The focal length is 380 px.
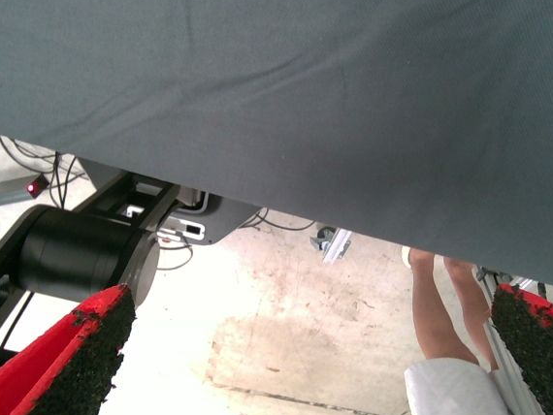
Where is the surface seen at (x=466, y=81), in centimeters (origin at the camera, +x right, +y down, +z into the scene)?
(8.8, -5.9, 17.2)

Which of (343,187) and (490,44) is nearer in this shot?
(490,44)

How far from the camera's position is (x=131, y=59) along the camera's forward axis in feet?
0.597

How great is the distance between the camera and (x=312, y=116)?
0.630ft

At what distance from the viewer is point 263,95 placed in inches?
7.38

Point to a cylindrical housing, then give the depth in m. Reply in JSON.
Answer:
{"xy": [80, 251], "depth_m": 0.460}

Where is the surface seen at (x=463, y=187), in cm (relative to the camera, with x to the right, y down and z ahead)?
(10.5, -1.1, 20.9)

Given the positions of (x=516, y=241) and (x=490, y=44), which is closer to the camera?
(x=490, y=44)

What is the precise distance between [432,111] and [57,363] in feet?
0.594

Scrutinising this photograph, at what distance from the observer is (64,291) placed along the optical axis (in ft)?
1.550

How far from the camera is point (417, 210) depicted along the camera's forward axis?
0.222 meters

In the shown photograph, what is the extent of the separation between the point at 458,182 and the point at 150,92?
0.173 meters

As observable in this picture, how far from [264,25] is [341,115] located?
2.24 inches

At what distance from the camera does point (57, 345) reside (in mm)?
71

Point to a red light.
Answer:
(32,187)

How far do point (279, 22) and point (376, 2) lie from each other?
0.138 feet

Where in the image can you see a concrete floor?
(289, 348)

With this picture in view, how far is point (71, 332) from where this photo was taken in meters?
0.074

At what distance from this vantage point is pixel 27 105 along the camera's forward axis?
20.3 cm

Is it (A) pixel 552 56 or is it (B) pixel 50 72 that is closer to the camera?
(A) pixel 552 56
